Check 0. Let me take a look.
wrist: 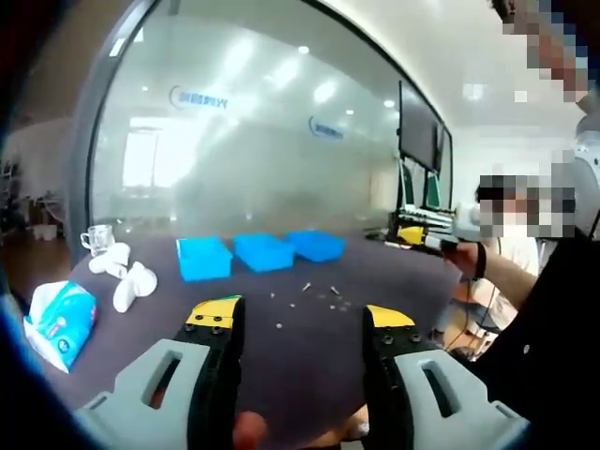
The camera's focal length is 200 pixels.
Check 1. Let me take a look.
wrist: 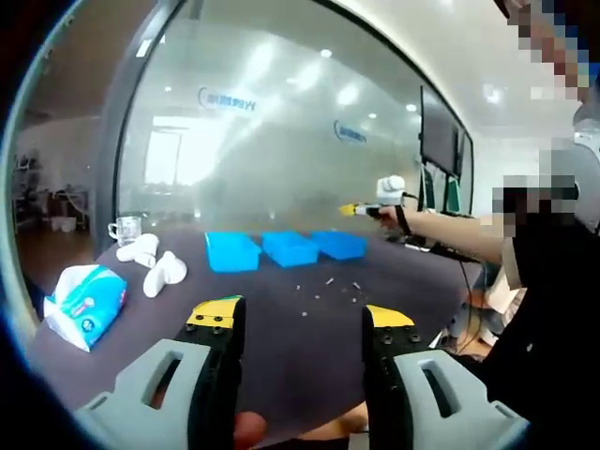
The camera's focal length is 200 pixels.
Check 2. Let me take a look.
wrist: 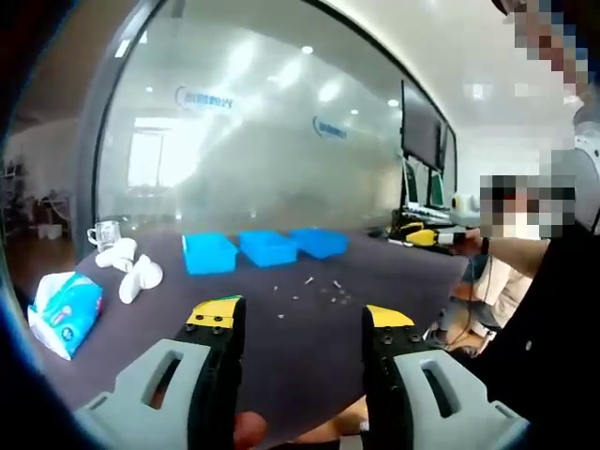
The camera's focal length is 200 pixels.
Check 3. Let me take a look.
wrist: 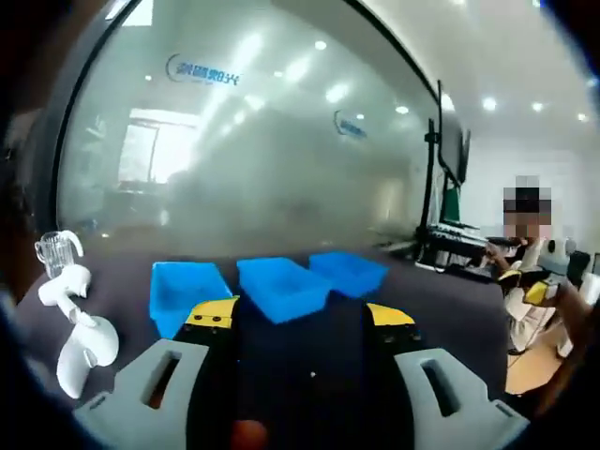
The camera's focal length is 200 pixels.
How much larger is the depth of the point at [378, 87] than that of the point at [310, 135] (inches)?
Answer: 8.2
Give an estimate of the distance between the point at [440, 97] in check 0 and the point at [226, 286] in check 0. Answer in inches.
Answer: 112.7
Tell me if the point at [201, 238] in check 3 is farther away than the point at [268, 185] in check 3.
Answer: No
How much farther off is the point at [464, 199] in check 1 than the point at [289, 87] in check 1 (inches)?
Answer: 65.6
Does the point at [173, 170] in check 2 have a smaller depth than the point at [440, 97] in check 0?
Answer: Yes
